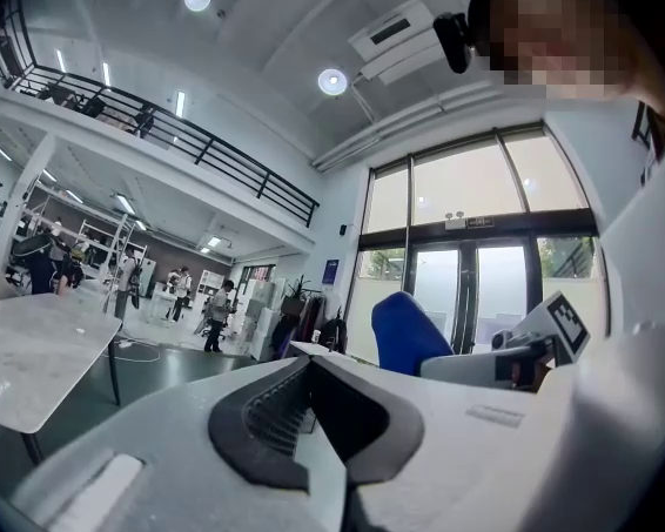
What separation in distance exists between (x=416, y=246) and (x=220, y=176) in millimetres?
3540

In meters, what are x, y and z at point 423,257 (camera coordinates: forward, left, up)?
(2.514, -1.351, 0.124)

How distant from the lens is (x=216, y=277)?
19.801 feet

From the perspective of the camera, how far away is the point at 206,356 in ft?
8.16

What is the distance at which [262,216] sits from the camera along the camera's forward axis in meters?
3.02

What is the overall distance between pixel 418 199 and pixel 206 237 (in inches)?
202.91

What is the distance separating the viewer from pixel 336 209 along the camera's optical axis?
3.71 m

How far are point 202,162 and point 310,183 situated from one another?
2518 mm

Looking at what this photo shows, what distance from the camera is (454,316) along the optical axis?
1.97 meters

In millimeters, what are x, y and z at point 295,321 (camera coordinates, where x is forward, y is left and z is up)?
(2684, 577, -879)

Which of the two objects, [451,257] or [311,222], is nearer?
[451,257]

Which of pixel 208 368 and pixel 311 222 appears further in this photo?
pixel 311 222

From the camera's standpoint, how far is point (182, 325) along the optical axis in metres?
3.92

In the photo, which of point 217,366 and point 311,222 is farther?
point 311,222

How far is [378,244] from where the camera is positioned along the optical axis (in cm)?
307.0

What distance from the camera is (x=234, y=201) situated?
2640mm

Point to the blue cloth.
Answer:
(409, 332)

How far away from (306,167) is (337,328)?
3.87 m
